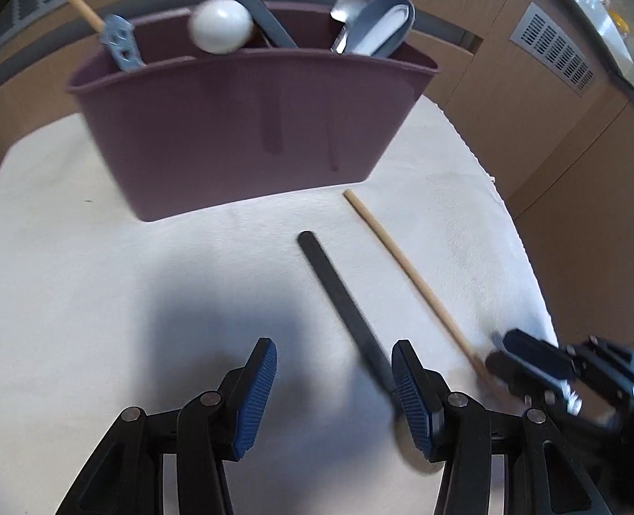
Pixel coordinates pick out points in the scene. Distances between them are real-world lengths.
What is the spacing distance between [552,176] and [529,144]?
0.140 metres

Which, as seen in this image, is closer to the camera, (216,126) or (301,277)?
(216,126)

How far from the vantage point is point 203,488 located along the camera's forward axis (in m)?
0.043

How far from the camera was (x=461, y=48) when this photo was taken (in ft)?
0.814

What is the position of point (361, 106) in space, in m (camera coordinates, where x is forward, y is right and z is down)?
(0.131, 0.022, -0.079)

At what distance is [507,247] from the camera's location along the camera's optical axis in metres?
0.201

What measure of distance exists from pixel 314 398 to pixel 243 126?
0.453 ft

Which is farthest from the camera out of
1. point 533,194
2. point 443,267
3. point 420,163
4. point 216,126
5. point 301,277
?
point 533,194

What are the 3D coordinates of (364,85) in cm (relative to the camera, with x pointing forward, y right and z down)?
(11.7, 2.2, -8.4)

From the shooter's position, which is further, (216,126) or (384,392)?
(384,392)

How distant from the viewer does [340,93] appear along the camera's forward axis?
119mm

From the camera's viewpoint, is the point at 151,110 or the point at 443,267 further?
the point at 443,267

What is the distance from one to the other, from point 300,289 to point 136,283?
0.321ft

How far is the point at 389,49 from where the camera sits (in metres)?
0.132

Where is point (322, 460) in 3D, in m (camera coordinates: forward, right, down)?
(0.115, 0.001, 0.102)

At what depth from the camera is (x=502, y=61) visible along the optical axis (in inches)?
10.23

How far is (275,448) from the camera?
11.5 centimetres

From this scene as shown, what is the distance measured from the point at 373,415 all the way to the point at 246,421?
0.281ft

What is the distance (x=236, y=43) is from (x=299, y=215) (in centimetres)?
11.7

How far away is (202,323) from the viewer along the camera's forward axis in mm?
137

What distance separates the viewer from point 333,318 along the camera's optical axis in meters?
0.152

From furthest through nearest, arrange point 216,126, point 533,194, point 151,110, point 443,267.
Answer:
point 533,194 → point 443,267 → point 216,126 → point 151,110

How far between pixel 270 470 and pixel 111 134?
173mm
